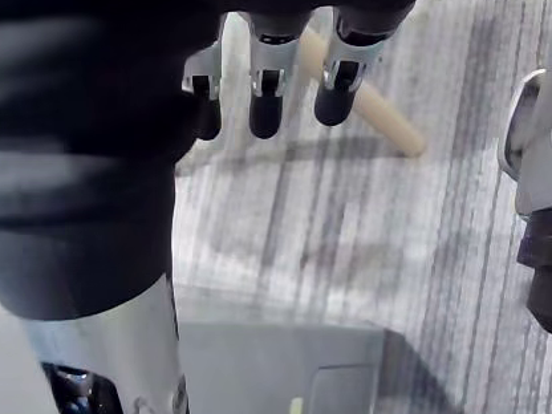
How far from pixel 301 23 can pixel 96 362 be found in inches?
4.57

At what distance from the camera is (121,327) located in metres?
0.06

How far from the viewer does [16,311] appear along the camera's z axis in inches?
2.28

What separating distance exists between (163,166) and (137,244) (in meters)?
0.01

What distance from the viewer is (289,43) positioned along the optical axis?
5.95 inches

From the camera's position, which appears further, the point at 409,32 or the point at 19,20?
the point at 409,32

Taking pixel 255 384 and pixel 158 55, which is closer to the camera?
pixel 158 55

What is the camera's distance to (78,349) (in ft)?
0.20

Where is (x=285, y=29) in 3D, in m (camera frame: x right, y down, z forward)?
(0.003, -0.056, 0.132)

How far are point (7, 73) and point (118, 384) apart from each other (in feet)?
0.17

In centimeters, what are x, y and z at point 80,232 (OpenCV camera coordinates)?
(-2.7, 0.4, 5.2)

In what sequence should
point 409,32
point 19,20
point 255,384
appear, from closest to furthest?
point 19,20 < point 255,384 < point 409,32

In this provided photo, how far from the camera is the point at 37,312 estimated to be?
57 millimetres

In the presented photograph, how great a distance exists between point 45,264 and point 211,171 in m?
0.66

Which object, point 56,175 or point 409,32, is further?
point 409,32

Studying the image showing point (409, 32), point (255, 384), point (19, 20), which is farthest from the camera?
point (409, 32)

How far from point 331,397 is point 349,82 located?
0.950 ft

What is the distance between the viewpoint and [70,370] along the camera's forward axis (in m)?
0.06

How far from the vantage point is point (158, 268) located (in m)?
0.06

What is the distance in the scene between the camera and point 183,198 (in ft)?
2.42

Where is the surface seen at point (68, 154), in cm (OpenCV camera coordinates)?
(-2.5, -0.6, 4.7)

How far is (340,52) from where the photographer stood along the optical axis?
142 mm
